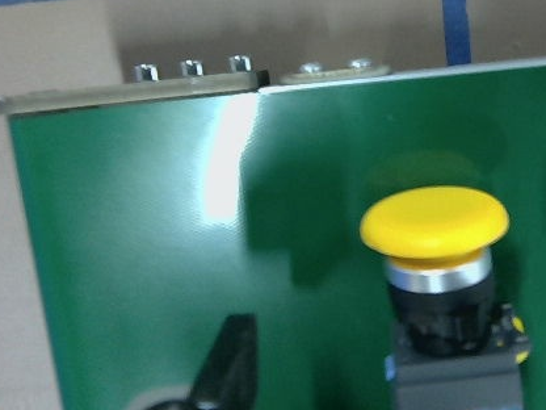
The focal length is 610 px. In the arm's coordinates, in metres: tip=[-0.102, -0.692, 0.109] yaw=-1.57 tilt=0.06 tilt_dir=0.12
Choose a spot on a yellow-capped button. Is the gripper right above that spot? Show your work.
Yellow-capped button: at (433, 224)
Going straight down, the gripper lands at: (409, 322)
Offset right in the picture ≈ 0.007 m
Offset up in the picture ≈ 0.027 m
Picture right, in the arm's axes = (cos(yaw), sin(yaw)) = (cos(-1.57), sin(-1.57)) = (0.001, -1.000)
Picture up, in the arm's axes = (-sin(yaw), cos(yaw)) = (1.000, 0.001)
Move = offset right * picture right + offset up * picture up = 0.007 * (0.001, -1.000) + 0.027 * (1.000, 0.001) = (0.027, -0.007) m
Target = tip + move = (-0.102, -0.692) + (0.027, -0.007) = (-0.075, -0.699) m
Length of the move = sqrt(0.027^2 + (-0.007)^2) = 0.028 m
Lined up (within 0.02 m)? 0.028 >= 0.02, so no
